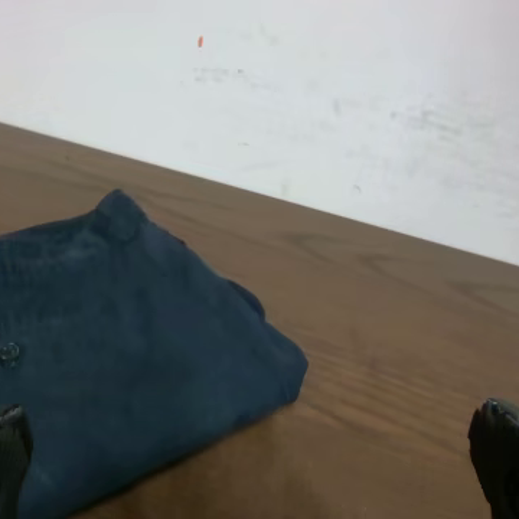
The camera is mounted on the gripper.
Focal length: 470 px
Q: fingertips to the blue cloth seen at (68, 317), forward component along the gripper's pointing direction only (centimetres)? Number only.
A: 18.8
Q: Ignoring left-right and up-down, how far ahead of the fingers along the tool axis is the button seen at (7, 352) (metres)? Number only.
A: 0.151
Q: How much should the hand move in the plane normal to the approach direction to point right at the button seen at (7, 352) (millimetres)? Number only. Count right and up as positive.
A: -144, -97
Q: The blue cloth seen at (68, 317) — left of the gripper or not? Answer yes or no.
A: yes
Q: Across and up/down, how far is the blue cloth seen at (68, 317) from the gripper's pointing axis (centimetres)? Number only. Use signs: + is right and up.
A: -12.1, -9.7
